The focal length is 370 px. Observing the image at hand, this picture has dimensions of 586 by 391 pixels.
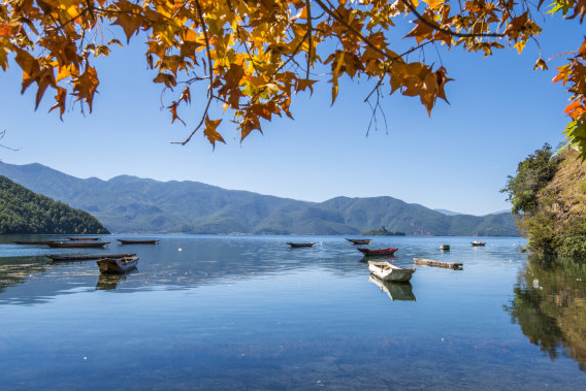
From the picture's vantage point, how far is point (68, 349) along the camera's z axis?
13015mm

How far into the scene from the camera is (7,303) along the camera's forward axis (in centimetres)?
2074

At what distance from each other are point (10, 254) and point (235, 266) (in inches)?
1500

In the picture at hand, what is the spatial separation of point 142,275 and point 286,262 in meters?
22.0

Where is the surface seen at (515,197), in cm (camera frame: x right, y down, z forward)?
(3465, 33, 5741)

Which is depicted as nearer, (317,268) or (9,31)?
(9,31)

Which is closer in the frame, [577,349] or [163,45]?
[163,45]

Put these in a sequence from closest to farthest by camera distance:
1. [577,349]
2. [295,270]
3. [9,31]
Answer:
[9,31] < [577,349] < [295,270]

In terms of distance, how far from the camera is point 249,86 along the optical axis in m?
2.54

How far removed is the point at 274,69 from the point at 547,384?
1152 cm

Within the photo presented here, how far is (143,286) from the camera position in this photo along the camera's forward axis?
2832 cm

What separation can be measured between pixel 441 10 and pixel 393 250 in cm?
5695

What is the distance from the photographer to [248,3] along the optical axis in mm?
2098

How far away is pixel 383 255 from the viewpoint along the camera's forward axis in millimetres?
62544

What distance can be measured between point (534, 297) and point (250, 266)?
3103cm

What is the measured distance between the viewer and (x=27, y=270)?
37.0m

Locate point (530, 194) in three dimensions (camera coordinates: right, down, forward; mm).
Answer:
(36093, -148, 55928)

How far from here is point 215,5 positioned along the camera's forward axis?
226cm

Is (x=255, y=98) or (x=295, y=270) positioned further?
(x=295, y=270)

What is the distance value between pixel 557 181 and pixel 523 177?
185 inches

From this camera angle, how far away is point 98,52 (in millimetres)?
3675

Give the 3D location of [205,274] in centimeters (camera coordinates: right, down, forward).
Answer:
(-878, 799, 3661)

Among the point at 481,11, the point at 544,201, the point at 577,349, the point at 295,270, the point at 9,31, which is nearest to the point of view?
the point at 9,31
